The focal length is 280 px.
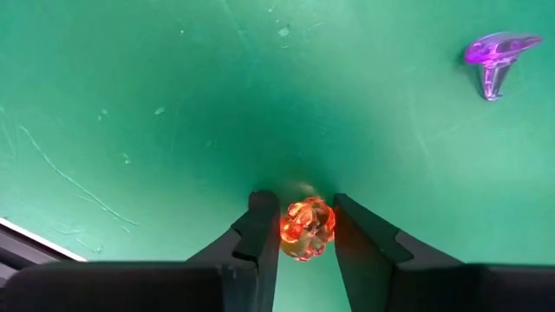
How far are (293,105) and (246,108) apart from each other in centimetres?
1.4

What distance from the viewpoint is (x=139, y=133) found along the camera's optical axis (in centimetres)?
8.1

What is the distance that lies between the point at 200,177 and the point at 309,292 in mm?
63

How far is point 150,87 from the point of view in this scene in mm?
76

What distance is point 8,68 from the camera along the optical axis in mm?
70

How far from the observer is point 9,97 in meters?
0.07

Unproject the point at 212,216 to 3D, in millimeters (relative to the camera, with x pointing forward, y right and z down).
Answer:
(93, -23, 19)

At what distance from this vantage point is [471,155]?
97 millimetres

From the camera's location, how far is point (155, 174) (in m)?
0.09

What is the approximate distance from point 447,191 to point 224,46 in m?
0.09

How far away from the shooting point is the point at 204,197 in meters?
0.09

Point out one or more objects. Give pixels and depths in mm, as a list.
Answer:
- purple trinket (494,52): 85 mm

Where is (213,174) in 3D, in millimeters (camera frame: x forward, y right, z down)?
(89, -21, 5)

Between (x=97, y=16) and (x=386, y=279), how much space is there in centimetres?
9.1

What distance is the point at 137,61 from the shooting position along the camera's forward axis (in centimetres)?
7.3

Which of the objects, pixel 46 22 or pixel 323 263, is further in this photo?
pixel 323 263
